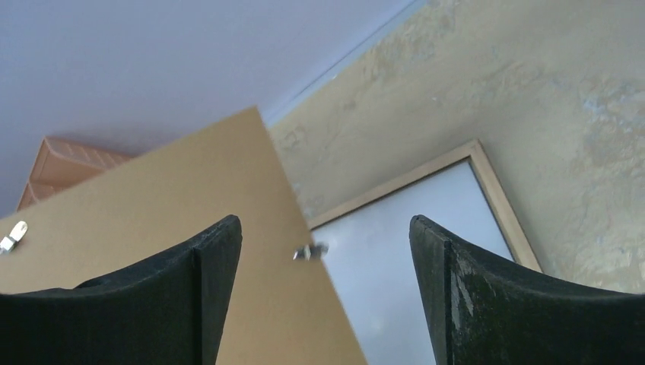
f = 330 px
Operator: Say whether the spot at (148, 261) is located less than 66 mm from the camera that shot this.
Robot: nope
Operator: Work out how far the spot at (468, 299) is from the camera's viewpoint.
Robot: The camera sees the spot at (468, 299) at a depth of 8.8 cm.
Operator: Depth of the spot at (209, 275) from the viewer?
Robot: In this image, the depth of the spot at (209, 275) is roughly 10.8 cm.
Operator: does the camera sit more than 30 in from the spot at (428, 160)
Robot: nope
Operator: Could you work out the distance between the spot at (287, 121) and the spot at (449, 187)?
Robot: The spot at (287, 121) and the spot at (449, 187) are 32.1 cm apart.
